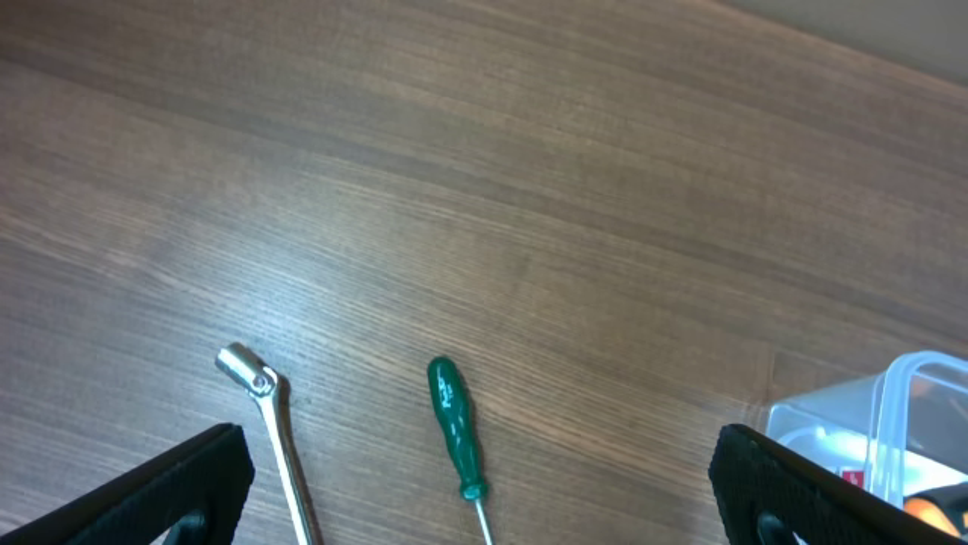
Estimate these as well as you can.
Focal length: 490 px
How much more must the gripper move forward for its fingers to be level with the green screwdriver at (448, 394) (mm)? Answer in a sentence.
The green screwdriver at (448, 394) lies ahead of the gripper tips, along the gripper axis, by 133 mm.
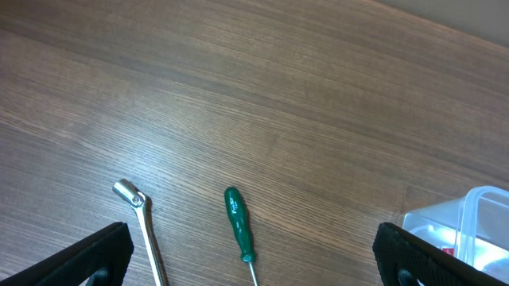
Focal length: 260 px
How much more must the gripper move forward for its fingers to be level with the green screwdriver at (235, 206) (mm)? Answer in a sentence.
The green screwdriver at (235, 206) lies ahead of the gripper tips, along the gripper axis, by 133 mm.
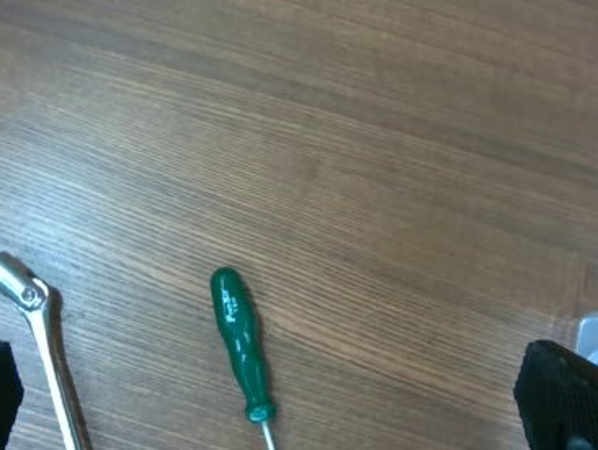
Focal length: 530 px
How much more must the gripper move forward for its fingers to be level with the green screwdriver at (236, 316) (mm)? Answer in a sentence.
The green screwdriver at (236, 316) lies ahead of the gripper tips, along the gripper axis, by 129 mm.
